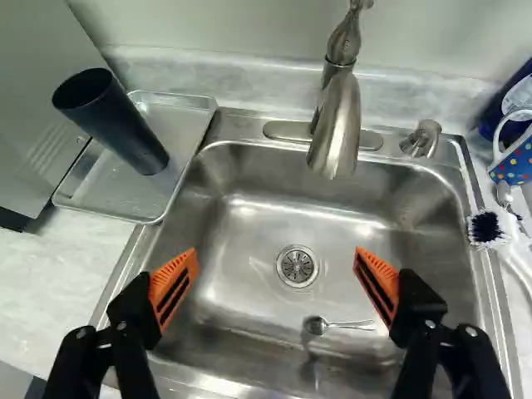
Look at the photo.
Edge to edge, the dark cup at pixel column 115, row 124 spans 3.1 inches.
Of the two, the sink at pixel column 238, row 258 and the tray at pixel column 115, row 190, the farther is the sink.
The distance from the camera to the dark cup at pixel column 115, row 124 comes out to 11.5 inches.
